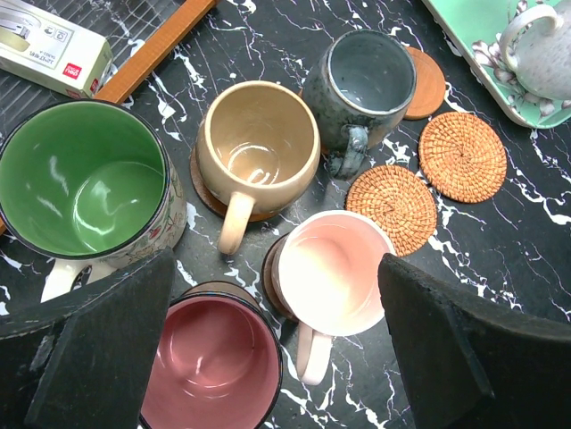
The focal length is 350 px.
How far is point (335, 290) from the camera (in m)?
0.301
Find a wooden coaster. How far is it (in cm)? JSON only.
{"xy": [460, 149], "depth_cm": 38.8}
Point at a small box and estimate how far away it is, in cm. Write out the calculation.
Pixel: (46, 49)
Edges: (34, 83), (61, 19)
Size in the image = sqrt((61 - 34)^2 + (83 - 19)^2) = 69 px
True size: about 6.2 cm
Distance from the camera = focal length * true size / size in the image = 350 * 6.2 / 69 = 31.4 cm
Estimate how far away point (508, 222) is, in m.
0.385
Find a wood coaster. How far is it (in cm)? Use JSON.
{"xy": [431, 82], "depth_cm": 39.9}
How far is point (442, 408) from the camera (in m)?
0.089
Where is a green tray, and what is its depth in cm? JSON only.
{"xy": [475, 24], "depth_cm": 42.8}
